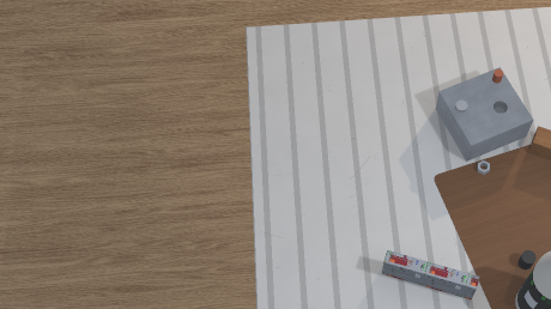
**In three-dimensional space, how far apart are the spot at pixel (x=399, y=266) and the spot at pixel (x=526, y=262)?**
approx. 19.8 cm

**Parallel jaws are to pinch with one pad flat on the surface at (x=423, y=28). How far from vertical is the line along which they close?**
approx. 0°

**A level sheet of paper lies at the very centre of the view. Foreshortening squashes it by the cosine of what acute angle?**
approx. 28°

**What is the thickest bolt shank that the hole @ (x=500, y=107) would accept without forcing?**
approx. 2.3 cm

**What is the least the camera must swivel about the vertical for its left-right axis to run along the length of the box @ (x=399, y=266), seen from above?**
approx. 19°

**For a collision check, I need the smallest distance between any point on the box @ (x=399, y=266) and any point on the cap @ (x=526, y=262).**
approx. 8.0 cm

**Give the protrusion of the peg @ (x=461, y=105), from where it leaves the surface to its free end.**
approx. 0.8 cm

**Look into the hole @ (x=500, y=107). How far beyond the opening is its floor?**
approx. 1.9 cm

